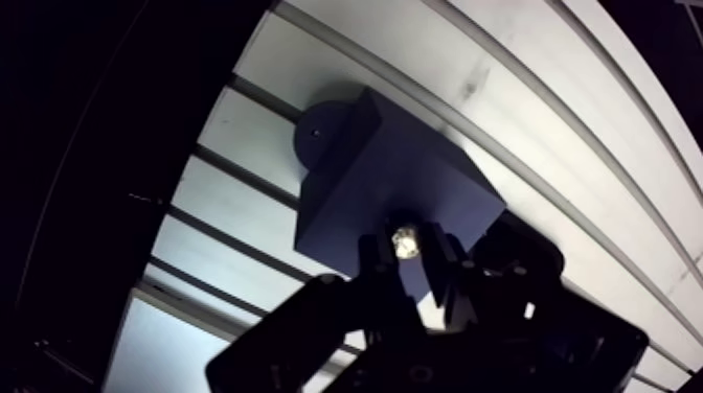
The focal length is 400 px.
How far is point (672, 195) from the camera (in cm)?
26.1
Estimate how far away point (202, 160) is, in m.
0.241
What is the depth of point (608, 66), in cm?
21.9
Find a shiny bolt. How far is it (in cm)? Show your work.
Location: (406, 239)
Edge pixels: (401, 227), (408, 258)
Size in the image = √((408 − 401)² + (258 − 227)²) = 32 px
Physical size ≈ 1.4 cm
Depth = focal length × physical size / size in the image = 400 × 1.4 / 32 = 17.5 cm
